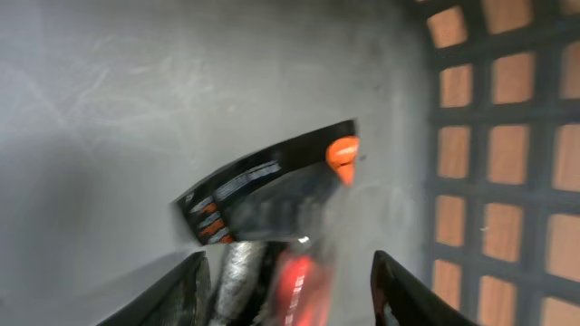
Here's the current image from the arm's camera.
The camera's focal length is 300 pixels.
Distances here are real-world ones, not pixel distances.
<question>How far do you reckon point <155, 71> is from point <181, 148>?</question>
<answer>~3 centimetres.</answer>
<question>How far do you reckon point <278, 302> is from point <96, 117>?</question>
<answer>~9 centimetres.</answer>
<question>How far do you reckon point <373, 146> is from point <418, 39>?</question>
<answer>~6 centimetres.</answer>
<question>Is point <155, 71> less than 20 centimetres away from where the picture was taken?</question>
<answer>Yes.</answer>
